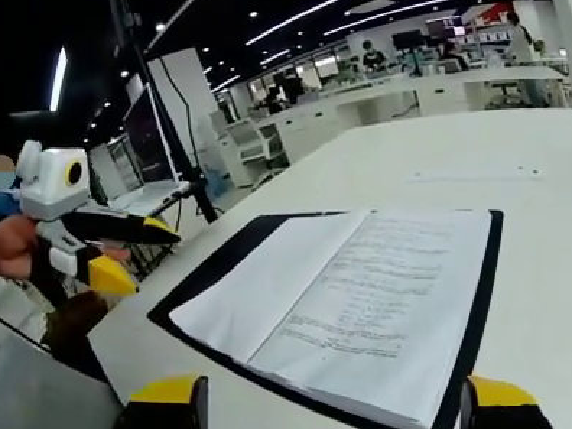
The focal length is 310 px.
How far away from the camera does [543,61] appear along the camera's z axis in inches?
108.20

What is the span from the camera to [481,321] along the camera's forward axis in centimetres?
21.1

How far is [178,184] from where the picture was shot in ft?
2.091

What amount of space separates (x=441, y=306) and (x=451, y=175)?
336 mm

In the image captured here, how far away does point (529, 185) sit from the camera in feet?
1.180

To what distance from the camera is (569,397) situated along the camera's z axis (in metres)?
0.110

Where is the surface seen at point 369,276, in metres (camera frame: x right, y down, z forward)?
(0.091, 0.068, 0.323)

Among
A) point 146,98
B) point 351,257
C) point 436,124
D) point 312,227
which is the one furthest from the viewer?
point 436,124

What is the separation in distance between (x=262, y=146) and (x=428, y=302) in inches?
128.58

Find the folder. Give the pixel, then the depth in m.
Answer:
(208, 289), 0.456 m

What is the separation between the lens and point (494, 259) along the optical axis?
0.267 m

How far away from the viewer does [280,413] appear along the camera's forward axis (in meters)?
0.218

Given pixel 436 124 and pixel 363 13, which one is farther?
pixel 363 13

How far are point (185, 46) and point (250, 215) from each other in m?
5.174

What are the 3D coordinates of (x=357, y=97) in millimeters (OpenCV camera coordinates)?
(606, -1062, 2546)

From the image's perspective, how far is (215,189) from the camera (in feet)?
13.504

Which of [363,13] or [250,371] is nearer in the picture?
[250,371]

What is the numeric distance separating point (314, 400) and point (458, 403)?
11.7cm
